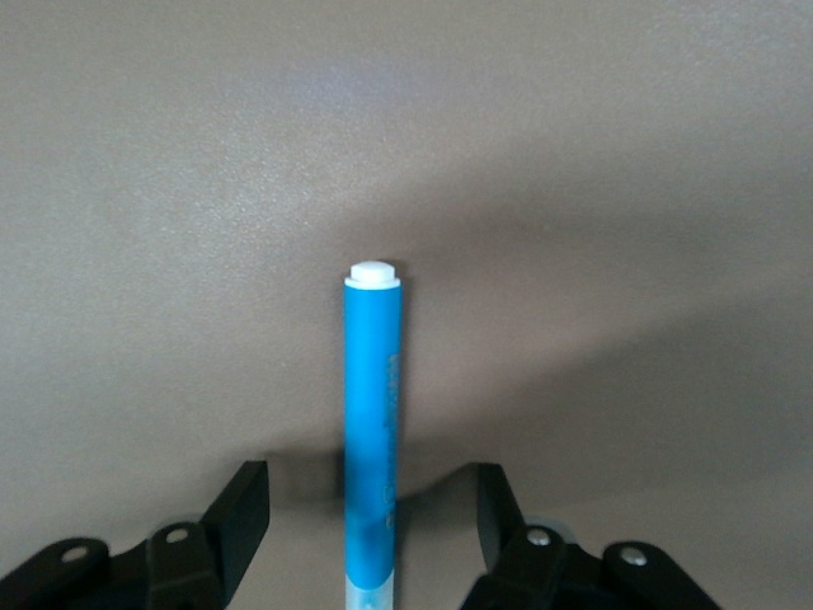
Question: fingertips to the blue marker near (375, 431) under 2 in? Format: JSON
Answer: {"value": true}

